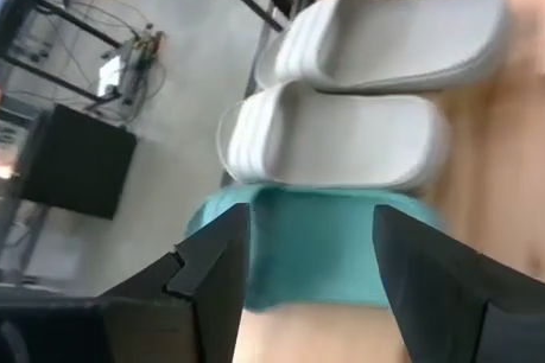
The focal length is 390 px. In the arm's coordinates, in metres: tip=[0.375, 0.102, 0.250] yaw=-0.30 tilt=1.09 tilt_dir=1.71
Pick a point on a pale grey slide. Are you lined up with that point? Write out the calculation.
Pale grey slide: pixel (365, 44)
Spot straight below the gripper: (513, 328)
Error right in the image ≈ -0.033 m
Error up in the image ≈ 0.231 m
Image right, in the arm's axes = (cos(yaw), sin(yaw)) = (cos(-0.30), sin(-0.30)) = (0.955, -0.296)
Image up, in the arm's axes = (-sin(yaw), cos(yaw)) = (0.296, 0.955)
Move = error right × image right + error up × image up = -0.033 × (0.955, -0.296) + 0.231 × (0.296, 0.955) = (0.037, 0.230) m
New position = tip + move = (0.375, 0.102) + (0.037, 0.230) = (0.412, 0.332) m
Length of the move = √(0.037² + 0.230²) = 0.233 m
Lined up (within 0.02 m)? 0.233 ≥ 0.02, so no
